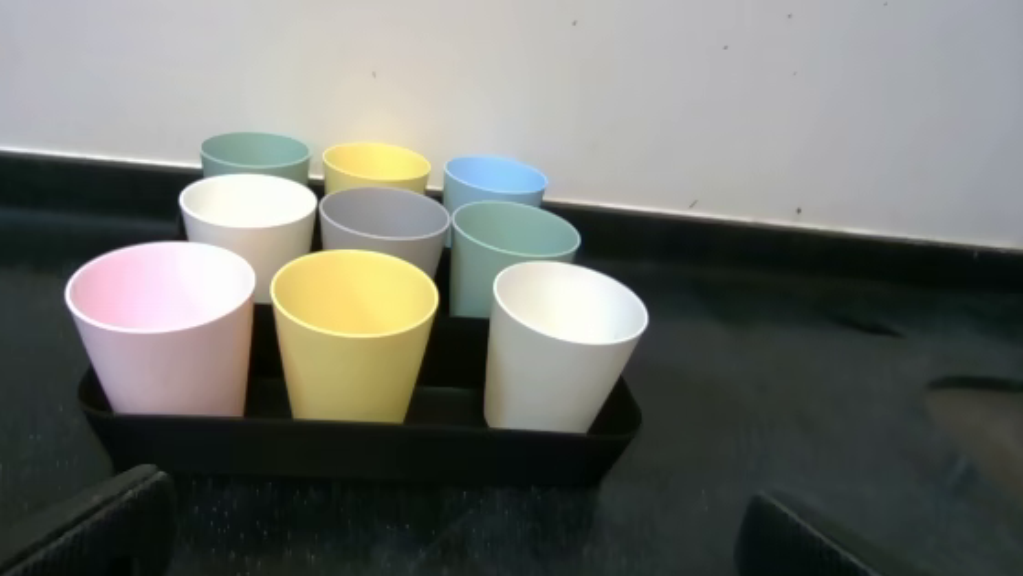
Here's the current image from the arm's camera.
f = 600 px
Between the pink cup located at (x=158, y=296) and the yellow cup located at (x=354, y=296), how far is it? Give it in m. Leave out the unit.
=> 0.097
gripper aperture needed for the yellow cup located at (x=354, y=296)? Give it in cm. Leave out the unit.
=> 6.7
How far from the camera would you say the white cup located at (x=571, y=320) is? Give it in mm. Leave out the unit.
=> 330
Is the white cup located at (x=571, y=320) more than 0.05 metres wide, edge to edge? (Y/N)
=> Y
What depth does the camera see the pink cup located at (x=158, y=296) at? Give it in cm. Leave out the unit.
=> 28.9
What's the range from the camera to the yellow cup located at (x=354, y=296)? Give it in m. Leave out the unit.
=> 0.318
